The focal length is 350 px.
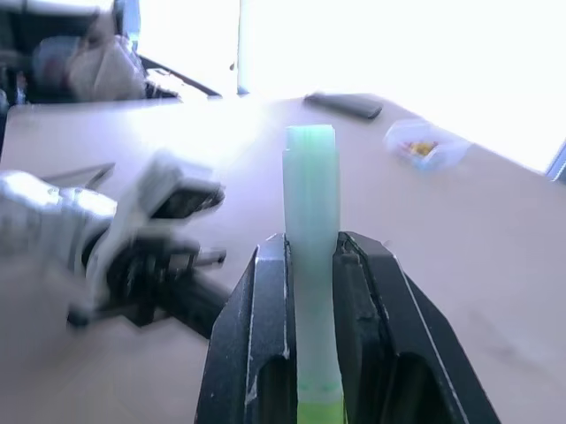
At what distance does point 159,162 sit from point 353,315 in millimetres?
188

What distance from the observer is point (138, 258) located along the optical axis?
228mm

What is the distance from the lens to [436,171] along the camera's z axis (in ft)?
1.95

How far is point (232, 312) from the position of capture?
2.66 inches

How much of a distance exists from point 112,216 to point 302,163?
19.7cm

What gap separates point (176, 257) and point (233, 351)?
7.50 inches

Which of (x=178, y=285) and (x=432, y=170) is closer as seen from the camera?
(x=178, y=285)

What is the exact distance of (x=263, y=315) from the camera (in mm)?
64

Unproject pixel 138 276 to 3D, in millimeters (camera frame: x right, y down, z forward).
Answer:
(-93, 43, 231)

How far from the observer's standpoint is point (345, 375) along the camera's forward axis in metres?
0.07

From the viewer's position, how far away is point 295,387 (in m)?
0.06

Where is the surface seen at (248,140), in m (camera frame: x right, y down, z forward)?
(-0.053, -0.126, 0.615)

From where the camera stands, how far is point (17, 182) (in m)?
0.28

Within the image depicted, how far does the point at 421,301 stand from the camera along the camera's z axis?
6.7 centimetres

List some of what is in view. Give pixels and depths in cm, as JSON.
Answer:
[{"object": "marker", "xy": [312, 238], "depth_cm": 9.4}]

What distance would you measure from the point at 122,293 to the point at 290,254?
18.2cm

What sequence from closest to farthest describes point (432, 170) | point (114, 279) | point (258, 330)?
1. point (258, 330)
2. point (114, 279)
3. point (432, 170)

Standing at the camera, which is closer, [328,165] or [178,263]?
[328,165]
